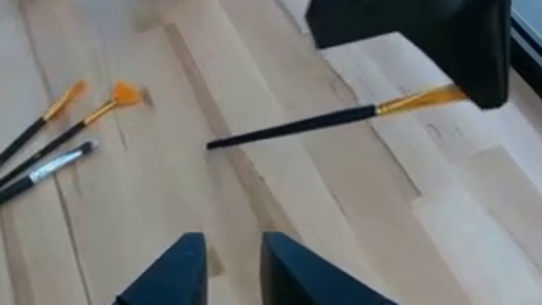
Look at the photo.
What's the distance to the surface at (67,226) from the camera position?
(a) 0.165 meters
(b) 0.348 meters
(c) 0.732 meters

(b)

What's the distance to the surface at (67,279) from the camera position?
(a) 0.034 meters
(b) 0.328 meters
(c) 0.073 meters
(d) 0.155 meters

(b)

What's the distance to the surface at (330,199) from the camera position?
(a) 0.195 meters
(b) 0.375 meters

(b)

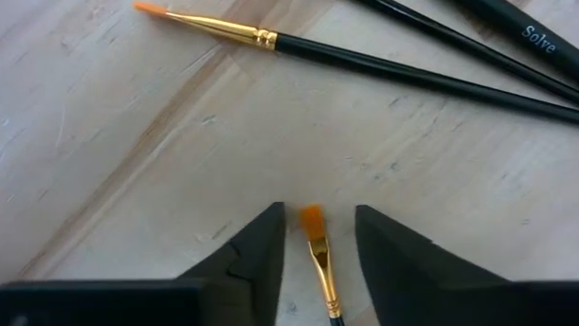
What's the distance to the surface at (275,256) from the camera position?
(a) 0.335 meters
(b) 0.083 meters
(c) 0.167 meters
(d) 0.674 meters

(b)

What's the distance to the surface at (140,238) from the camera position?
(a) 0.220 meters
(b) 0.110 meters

(b)

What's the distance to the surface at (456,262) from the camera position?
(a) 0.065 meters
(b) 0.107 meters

(a)

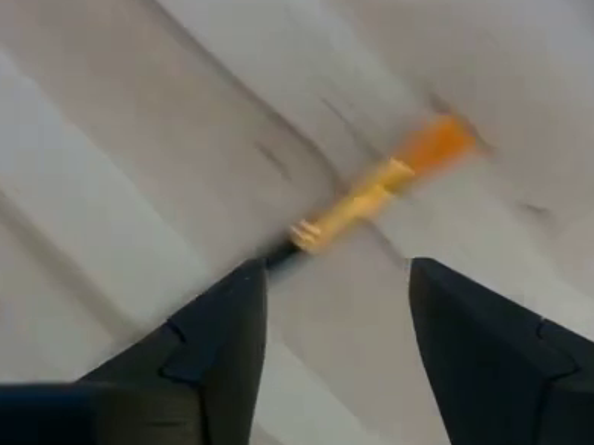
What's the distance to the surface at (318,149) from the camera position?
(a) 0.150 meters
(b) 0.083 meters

(a)

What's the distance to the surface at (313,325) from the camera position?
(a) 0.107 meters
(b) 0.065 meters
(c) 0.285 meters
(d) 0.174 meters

(d)

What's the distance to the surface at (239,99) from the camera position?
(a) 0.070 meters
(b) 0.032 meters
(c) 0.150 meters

(c)

